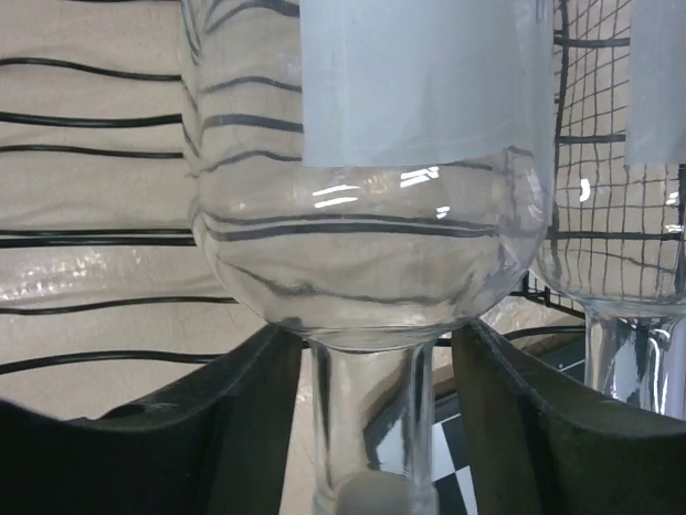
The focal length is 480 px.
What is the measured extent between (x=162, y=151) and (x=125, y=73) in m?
0.04

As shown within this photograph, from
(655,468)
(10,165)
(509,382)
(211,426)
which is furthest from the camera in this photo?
(10,165)

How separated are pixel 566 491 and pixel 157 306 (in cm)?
25.1

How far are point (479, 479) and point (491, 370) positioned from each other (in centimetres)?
3.2

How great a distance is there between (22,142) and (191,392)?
0.23 m

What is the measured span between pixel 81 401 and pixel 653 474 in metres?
0.29

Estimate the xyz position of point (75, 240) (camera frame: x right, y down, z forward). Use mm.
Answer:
(-142, -9, 266)

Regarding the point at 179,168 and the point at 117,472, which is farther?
the point at 179,168

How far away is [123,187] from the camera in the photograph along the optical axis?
267mm

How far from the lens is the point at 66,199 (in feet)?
0.86

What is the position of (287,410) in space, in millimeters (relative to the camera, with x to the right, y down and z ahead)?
(-14, 40, 127)

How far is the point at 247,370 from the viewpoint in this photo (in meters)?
0.10

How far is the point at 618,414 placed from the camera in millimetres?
70

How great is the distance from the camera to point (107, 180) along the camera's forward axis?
0.870 ft

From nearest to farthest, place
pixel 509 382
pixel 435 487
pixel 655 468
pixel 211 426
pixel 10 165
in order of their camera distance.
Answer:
pixel 655 468 < pixel 211 426 < pixel 509 382 < pixel 10 165 < pixel 435 487

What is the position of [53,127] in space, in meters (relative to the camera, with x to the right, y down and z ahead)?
(-0.148, -0.067, 0.258)

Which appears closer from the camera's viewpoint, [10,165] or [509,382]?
[509,382]

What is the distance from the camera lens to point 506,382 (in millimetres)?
93

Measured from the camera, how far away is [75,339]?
271 mm

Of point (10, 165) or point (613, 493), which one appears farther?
point (10, 165)

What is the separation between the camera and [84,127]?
26.0cm

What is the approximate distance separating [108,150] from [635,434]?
0.903 ft

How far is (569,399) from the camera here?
7.8 cm
